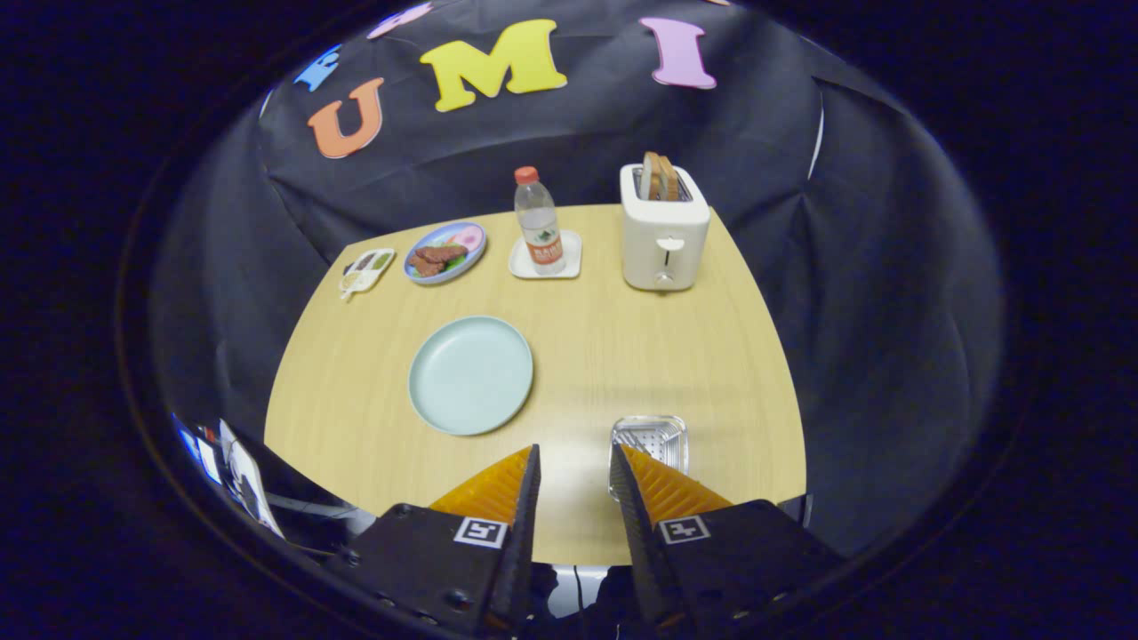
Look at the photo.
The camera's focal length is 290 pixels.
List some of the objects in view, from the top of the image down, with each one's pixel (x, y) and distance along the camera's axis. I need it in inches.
1. bread slice: [669, 177]; 14.0 in
2. bread slice: [651, 180]; 14.6 in
3. plastic water bottle: [534, 207]; 15.3 in
4. blue oval plate: [472, 235]; 23.9 in
5. white toaster: [663, 241]; 14.3 in
6. brown meat piece: [444, 254]; 22.0 in
7. white divided dish: [521, 265]; 21.6 in
8. white divided dish: [362, 275]; 22.9 in
9. light blue plate: [470, 377]; 16.2 in
10. silver foil tray: [665, 438]; 12.8 in

